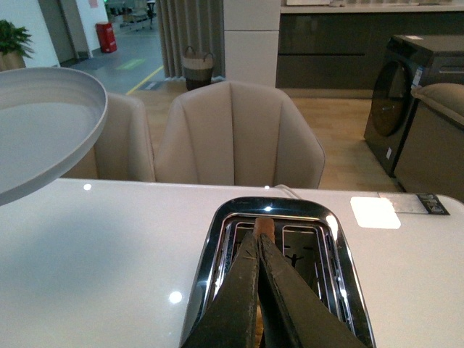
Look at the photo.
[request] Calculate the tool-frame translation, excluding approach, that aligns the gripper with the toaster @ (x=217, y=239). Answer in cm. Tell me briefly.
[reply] The gripper should go 2.4 centimeters left and 14.6 centimeters down.
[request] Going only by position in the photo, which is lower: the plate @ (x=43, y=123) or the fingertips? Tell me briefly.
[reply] The fingertips are lower in the photo.
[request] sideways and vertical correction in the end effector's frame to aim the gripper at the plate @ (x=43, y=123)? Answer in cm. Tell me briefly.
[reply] The gripper should go 21.1 centimeters left and 3.4 centimeters down.
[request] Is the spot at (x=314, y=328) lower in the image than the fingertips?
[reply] Yes.
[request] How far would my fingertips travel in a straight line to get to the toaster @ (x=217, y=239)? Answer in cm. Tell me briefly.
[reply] Close to 21.9 centimeters.
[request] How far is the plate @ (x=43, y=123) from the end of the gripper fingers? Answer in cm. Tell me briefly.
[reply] roughly 30.5 centimeters
